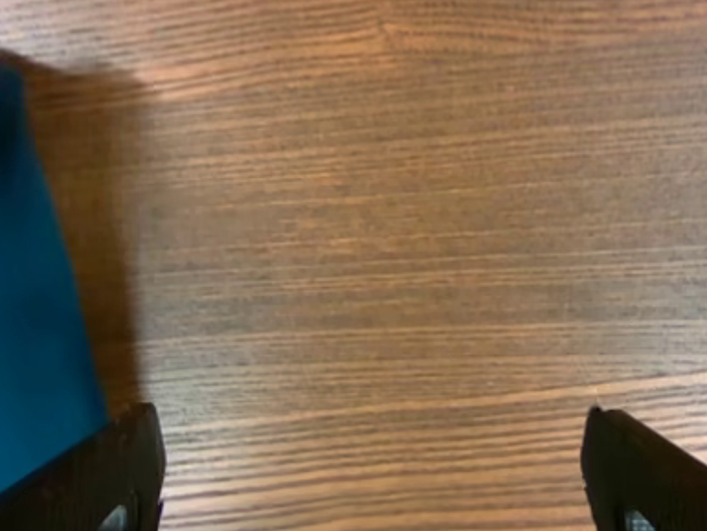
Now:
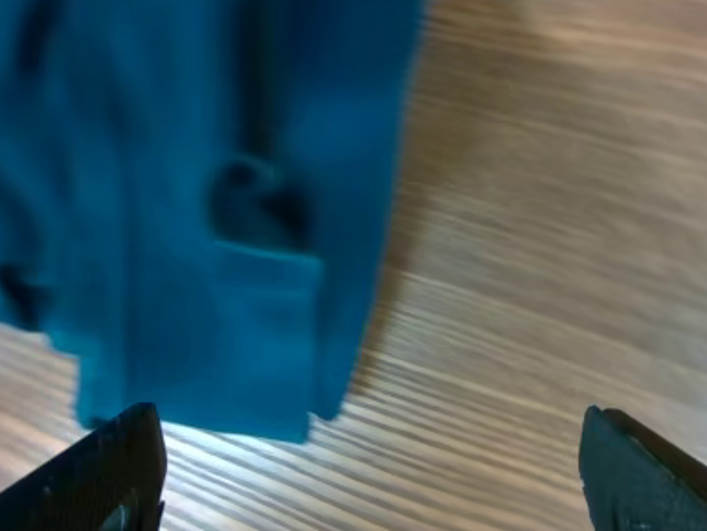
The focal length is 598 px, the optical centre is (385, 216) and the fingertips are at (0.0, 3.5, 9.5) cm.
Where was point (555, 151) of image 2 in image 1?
[215, 179]
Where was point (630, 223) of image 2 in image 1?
[309, 218]
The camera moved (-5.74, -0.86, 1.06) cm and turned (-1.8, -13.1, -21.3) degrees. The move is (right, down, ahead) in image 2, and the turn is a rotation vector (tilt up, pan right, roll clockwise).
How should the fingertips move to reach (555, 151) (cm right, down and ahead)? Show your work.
In image 1: (215, 179)
Lens distortion: small
With the camera's turn undone = (215, 179) rotated by (1.8, 13.1, 21.3) degrees = (380, 129)
Parallax in x = 380 − 555 = -175 px
Pixels from centre = 380 − 385 = -5 px
Depth = (focal length × move right − pixels from centre × move ahead) ÷ parallax = (598 × (-5.74) − (-5) × 1.06) ÷ (-175) = (-3432.52 − (-5.3)) ÷ (-175) = -3427.22 ÷ (-175) = 19.6 cm
Right of the camera = (x − centre x) × depth ÷ focal length = (555 − 385) × 19.6 ÷ 598 = 5.6 cm
Down from the camera = (y − centre y) × depth ÷ focal length = (151 − 216) × 19.6 ÷ 598 = -2.1 cm
Offset = (right, down, depth) − fingertips = (5.6, -2.1, 19.6) − (0.0, 3.5, 9.5) = (5.6, -5.6, 10.1) cm
Would the fingertips close on that exact spot? no
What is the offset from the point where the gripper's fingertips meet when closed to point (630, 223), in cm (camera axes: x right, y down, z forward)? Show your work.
In image 1: (309, 218)
Lens distortion: small
With the camera's turn undone = (309, 218) rotated by (1.8, 13.1, 21.3) degrees = (451, 197)
Parallax in x = 451 − 630 = -179 px
Pixels from centre = 451 − 385 = 66 px
Depth = (focal length × move right − pixels from centre × move ahead) ÷ parallax = (598 × (-5.74) − 66 × 1.06) ÷ (-179) = (-3432.52 − 69.96) ÷ (-179) = -3502.48 ÷ (-179) = 19.6 cm
Right of the camera = (x − centre x) × depth ÷ focal length = (630 − 385) × 19.6 ÷ 598 = 8.0 cm
Down from the camera = (y − centre y) × depth ÷ focal length = (223 − 216) × 19.6 ÷ 598 = 0.2 cm
Offset = (right, down, depth) − fingertips = (8.0, 0.2, 19.6) − (0.0, 3.5, 9.5) = (8.0, -3.3, 10.1) cm
Would the fingertips close on that exact spot? no
